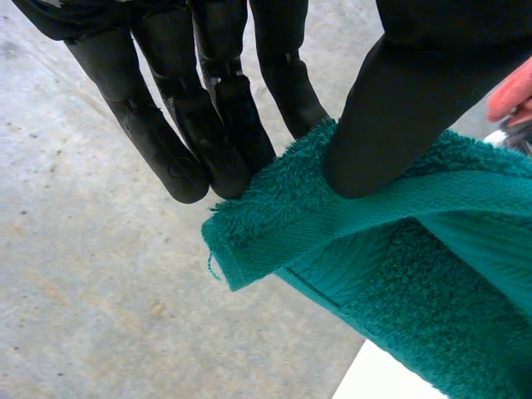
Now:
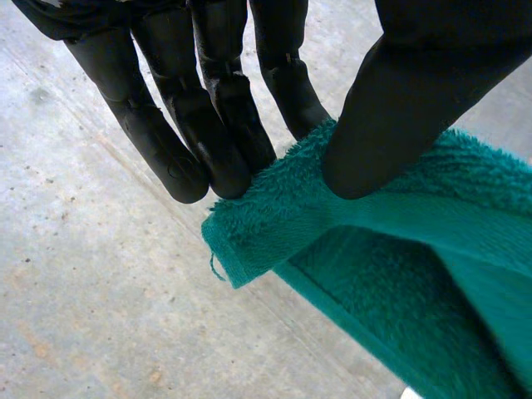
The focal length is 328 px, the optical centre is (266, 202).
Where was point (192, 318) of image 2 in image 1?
[187, 255]
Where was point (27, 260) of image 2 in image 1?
[24, 212]
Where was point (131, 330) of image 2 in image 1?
[131, 269]
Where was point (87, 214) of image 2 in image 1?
[75, 165]
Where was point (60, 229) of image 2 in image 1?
[50, 182]
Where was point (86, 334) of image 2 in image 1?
[90, 275]
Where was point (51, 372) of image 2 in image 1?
[63, 310]
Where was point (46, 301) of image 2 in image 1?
[48, 248]
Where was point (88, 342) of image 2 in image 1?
[92, 282]
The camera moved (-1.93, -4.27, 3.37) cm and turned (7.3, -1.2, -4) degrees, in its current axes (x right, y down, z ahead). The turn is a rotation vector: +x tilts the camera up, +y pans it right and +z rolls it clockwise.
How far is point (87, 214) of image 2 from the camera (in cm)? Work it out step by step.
In image 1: (75, 165)
Lens distortion: small
Without the rotation = (75, 165) rotated by (-7.3, 1.2, 4) degrees = (87, 194)
Disparity in y = 194 - 214 = -20 px
Pixels from centre = 194 - 202 = -8 px
Depth = (focal length × move down - pixels from centre × move ahead) / disparity = (328 × (-4.27) - (-8) × 3.37) / (-20) = (-1400.56 - (-26.96)) / (-20) = -1373.6 / (-20) = 68.7 cm
